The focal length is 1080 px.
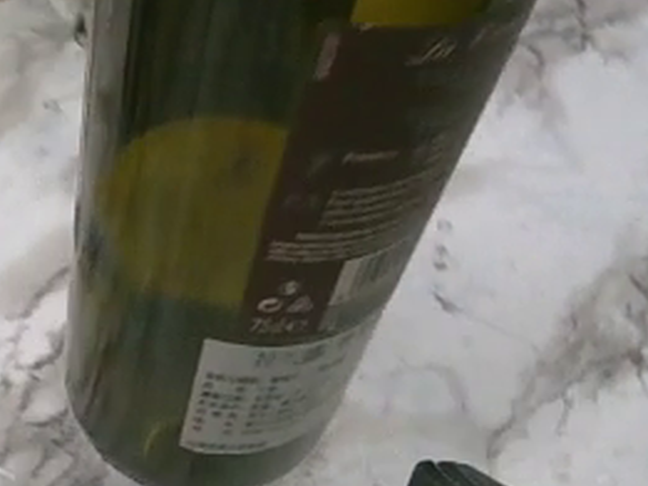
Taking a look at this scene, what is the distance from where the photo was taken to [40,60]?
454 millimetres

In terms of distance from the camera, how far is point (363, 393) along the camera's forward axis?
0.384m

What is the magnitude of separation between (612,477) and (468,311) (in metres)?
0.078

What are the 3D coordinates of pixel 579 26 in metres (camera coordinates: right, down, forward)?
(0.110, -0.095, 0.512)

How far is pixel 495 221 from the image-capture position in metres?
0.439

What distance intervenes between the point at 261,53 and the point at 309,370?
8.3 centimetres

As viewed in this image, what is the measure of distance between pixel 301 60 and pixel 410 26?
1.6 cm

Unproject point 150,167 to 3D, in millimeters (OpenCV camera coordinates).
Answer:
(-31, -13, 188)

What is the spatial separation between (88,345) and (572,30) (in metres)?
0.334

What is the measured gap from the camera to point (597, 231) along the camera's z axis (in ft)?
1.453

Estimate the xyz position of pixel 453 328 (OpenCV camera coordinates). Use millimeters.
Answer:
(46, 32, 406)

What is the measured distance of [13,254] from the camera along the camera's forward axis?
1.297 ft

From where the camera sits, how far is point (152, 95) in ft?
0.583

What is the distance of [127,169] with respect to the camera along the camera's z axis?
19.2 cm

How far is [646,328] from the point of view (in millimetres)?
419

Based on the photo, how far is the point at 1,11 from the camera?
47.0 centimetres
